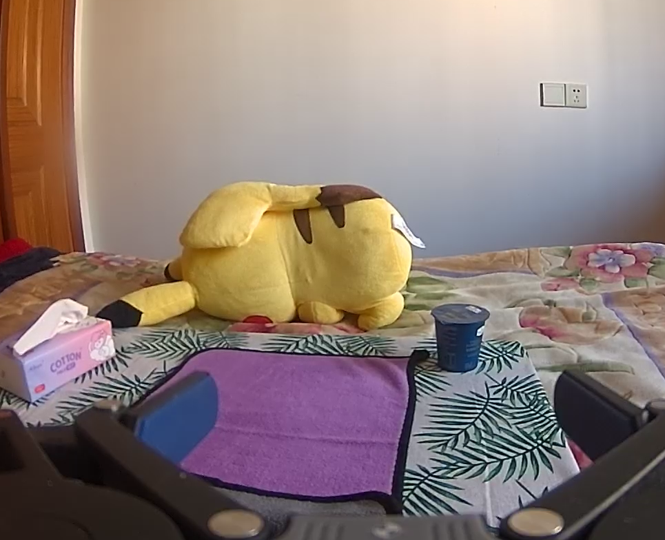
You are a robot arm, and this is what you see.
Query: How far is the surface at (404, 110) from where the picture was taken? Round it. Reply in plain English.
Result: Approximately 167 cm.
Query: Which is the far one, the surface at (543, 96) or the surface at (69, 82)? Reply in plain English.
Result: I think the surface at (69, 82).
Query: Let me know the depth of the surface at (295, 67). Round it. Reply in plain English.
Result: It's about 169 cm away.
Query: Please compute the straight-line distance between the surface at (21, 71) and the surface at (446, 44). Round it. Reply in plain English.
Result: Best guess: 154 cm.
